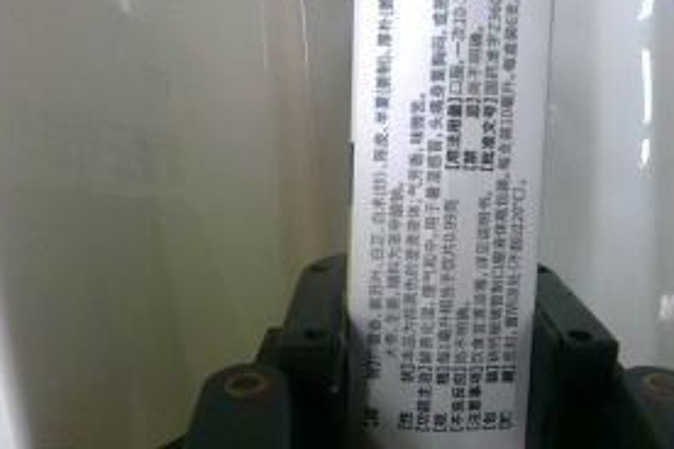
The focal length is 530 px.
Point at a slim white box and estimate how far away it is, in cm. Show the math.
Pixel: (445, 203)
Edges: (346, 273), (534, 278)
Apparent size = √((534 - 346)² + (278 - 273)²) = 188 px
Physical size ≈ 2.9 cm
Distance from the camera = focal length · physical size / apparent size = 530 · 2.9 / 188 = 8.2 cm
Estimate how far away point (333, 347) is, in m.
0.078
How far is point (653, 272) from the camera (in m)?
0.171
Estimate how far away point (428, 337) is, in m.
0.083
